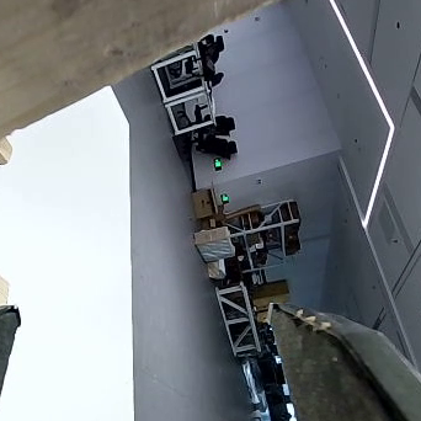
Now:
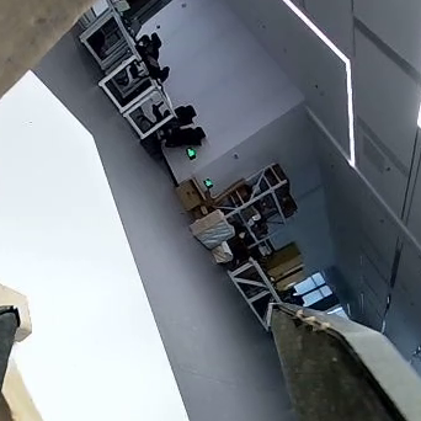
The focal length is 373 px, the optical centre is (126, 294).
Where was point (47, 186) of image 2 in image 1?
[66, 166]
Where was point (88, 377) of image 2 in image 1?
[47, 380]
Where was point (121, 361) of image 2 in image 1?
[86, 368]
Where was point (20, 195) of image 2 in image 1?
[36, 169]
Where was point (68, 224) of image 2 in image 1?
[76, 211]
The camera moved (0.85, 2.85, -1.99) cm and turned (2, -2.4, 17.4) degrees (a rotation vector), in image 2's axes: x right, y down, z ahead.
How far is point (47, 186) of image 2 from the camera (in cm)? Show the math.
In image 1: (66, 166)
Lens distortion: small
Corrected for the turn = (66, 166) rotated by (-2, 2.4, -17.4) degrees = (49, 202)
Disparity in y = 202 − 186 = 16 px
Pixels from centre = 202 − 294 = -92 px
Depth = (focal length × move down − pixels from centre × move ahead) ÷ disparity = (373 × 2.85 − (-92) × (-1.99)) ÷ 16 = (1063.05 − 183.08) ÷ 16 = 879.97 ÷ 16 = 55.0 cm
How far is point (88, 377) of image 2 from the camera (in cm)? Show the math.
In image 1: (47, 380)
Lens distortion: small
Corrected for the turn = (47, 380) rotated by (-2, 2.4, -17.4) degrees = (94, 411)
Disparity in y = 411 − 377 = 34 px
Pixels from centre = 411 − 294 = 117 px
Depth = (focal length × move down − pixels from centre × move ahead) ÷ disparity = (373 × 2.85 − 117 × (-1.99)) ÷ 34 = (1063.05 − (-232.83)) ÷ 34 = 1295.88 ÷ 34 = 38.1 cm
